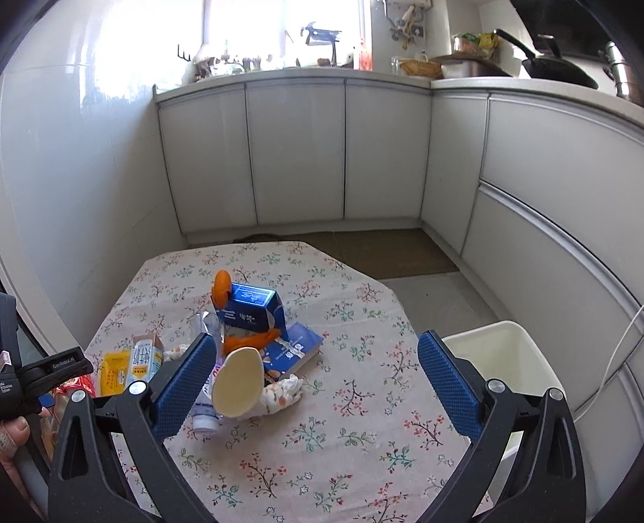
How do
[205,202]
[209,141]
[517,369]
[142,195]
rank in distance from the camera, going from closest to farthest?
[517,369] → [142,195] → [209,141] → [205,202]

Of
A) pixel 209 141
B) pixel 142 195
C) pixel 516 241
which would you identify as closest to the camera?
pixel 516 241

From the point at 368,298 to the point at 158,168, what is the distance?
979 mm

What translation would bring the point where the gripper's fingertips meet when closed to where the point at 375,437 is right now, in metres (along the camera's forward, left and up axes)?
(0.106, -0.068, -0.164)

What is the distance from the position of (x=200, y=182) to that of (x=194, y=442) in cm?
101.4

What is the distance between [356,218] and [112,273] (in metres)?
1.030

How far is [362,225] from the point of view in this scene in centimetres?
118.3

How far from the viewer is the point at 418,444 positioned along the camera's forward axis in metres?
0.219

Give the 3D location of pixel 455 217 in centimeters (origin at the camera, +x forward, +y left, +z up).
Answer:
(86.9, -55.3, 19.4)

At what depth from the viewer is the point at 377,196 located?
43.06 inches

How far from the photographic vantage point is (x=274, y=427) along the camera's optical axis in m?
0.251

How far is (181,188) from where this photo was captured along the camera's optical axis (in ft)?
3.169

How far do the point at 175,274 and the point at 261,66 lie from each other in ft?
4.634

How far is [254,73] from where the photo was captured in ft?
2.406

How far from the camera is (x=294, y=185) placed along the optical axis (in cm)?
102.9

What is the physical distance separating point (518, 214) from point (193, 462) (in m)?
0.884

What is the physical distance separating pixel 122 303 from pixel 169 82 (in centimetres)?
105.6

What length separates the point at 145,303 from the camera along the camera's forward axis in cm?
41.7

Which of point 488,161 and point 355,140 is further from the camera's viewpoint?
point 355,140

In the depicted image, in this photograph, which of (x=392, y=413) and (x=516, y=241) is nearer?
(x=392, y=413)

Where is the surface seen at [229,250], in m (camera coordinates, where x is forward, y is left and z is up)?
(0.570, 0.210, 0.040)

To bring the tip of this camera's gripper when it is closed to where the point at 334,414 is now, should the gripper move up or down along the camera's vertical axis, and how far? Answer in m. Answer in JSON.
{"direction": "down", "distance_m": 0.145}

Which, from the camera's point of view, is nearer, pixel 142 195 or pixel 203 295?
pixel 203 295

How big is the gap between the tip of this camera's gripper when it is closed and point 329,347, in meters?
0.242

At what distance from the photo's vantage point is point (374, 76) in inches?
30.41

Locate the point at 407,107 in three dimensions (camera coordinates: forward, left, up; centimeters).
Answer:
(86.1, -38.9, 68.6)

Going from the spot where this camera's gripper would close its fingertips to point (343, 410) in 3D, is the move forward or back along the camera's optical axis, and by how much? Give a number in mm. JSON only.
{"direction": "forward", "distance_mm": 140}
